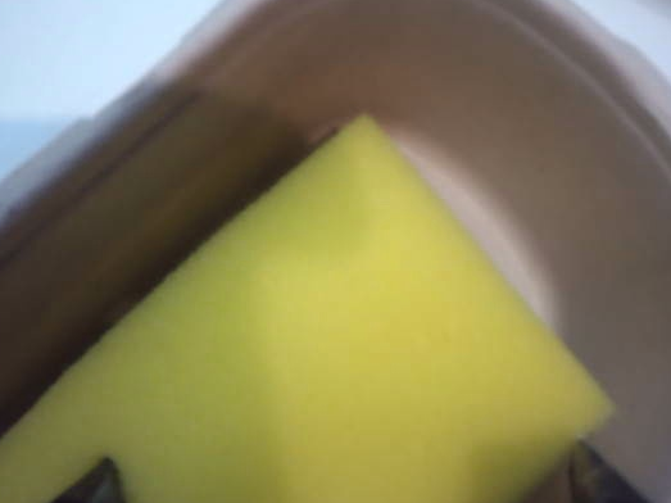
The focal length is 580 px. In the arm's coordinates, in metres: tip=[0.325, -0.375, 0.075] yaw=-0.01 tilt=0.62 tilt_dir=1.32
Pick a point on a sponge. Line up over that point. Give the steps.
Sponge: at (312, 380)
Spot straight below the gripper: (342, 468)
Error right in the picture ~ -0.006 m
Error up in the picture ~ 0.014 m
Picture right, in the arm's axes = (cos(yaw), sin(yaw)) = (cos(-0.01), sin(-0.01)) = (1.000, -0.010)
Picture up, in the arm's axes = (-sin(yaw), cos(yaw)) = (0.010, 1.000)
Move = error right * picture right + error up * picture up = -0.006 * (1.000, -0.010) + 0.014 * (0.010, 1.000) = (-0.006, 0.014) m
Goal = tip + move = (0.325, -0.375) + (-0.006, 0.014) = (0.319, -0.361) m
Distance to move = sqrt((-0.006)**2 + 0.014**2) = 0.015 m
Lined up before moving (within 0.02 m)? 0.015 < 0.02, so yes
